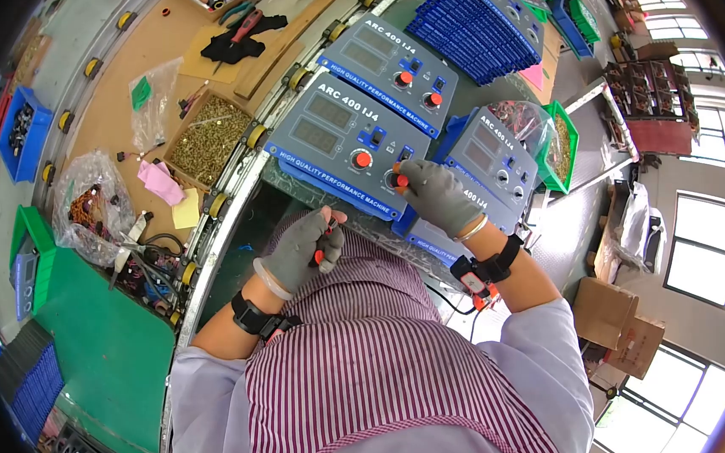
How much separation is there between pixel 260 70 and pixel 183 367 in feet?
1.762

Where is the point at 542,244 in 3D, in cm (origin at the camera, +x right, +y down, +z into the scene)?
(157.5, 15.5, 188.7)

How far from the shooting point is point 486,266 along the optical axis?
317mm

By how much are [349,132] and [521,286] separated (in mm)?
318

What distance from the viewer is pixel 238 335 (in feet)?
0.891

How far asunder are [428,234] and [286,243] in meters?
0.241

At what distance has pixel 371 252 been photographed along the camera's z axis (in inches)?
19.69

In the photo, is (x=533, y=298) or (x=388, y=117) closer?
(x=533, y=298)

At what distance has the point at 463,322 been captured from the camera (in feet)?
5.373

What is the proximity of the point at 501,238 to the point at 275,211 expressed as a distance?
1078mm

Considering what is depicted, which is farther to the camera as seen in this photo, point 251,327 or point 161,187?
point 161,187

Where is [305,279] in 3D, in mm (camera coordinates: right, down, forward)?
(-72, 66, 321)

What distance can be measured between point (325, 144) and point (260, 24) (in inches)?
15.68

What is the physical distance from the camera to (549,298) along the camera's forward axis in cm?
26.7

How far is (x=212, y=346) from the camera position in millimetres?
257

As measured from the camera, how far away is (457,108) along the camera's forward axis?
53.4 centimetres

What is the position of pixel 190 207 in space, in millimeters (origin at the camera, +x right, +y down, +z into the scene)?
(-362, -42, 462)

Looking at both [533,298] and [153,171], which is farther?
[153,171]

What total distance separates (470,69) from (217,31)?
0.598 meters

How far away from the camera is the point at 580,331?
2448 millimetres

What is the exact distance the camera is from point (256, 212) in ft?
3.768
